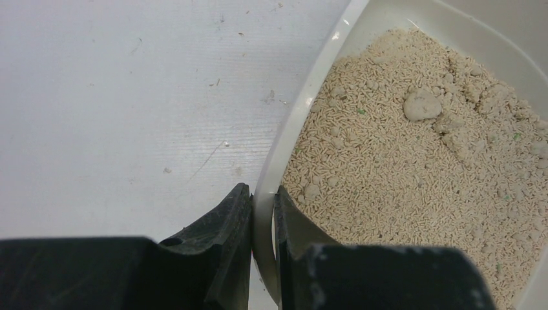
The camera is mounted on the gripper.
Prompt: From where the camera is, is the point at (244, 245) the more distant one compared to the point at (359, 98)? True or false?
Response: False

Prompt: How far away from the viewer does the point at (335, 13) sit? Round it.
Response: 32 centimetres

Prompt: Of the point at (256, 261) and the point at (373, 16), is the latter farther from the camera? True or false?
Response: True

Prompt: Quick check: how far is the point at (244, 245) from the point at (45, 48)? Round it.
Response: 37 centimetres

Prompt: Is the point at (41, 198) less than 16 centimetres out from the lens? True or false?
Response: False

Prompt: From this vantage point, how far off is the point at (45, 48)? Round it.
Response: 32 centimetres

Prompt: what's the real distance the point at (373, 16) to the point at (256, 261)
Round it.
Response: 20 centimetres

